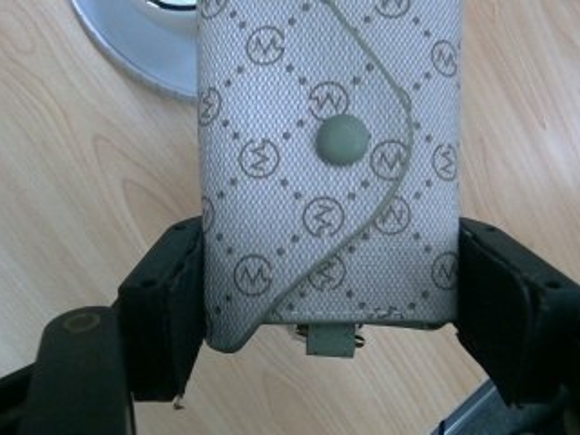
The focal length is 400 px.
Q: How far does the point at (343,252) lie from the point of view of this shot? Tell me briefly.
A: About 8.3 cm from the camera.
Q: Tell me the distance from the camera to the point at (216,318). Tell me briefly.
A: 8.5 cm or so.
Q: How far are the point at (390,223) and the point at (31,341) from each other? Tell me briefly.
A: It comes to 22.0 cm.
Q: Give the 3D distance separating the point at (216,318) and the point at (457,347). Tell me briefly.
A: Best guess: 26.1 cm.
